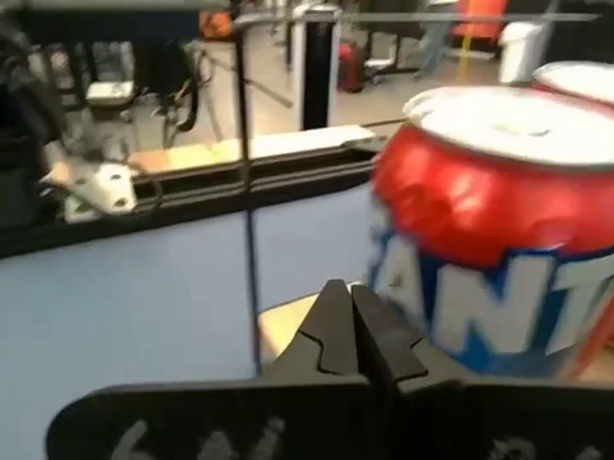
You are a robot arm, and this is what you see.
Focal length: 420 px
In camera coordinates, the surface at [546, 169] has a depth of 7.8 centimetres.
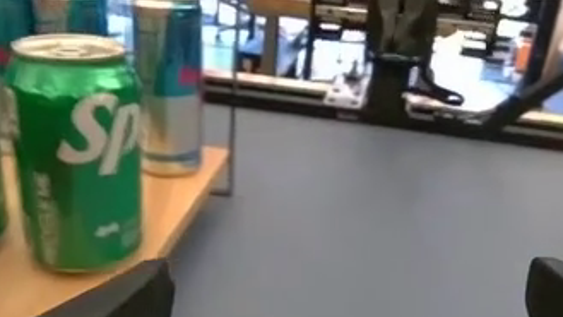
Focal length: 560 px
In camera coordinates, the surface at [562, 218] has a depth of 54.5 centimetres.
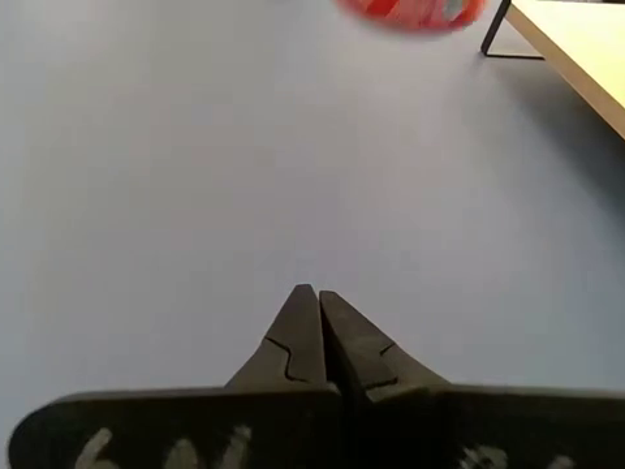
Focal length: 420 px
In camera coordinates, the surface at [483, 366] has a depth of 19.1 centimetres.
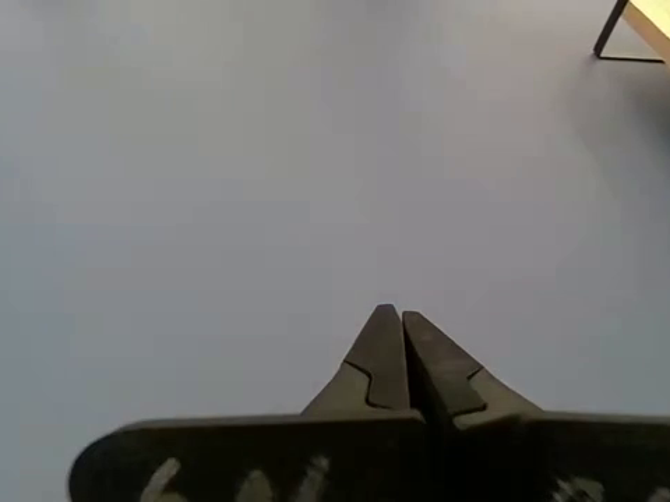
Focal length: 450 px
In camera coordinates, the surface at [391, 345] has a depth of 8.2 centimetres.
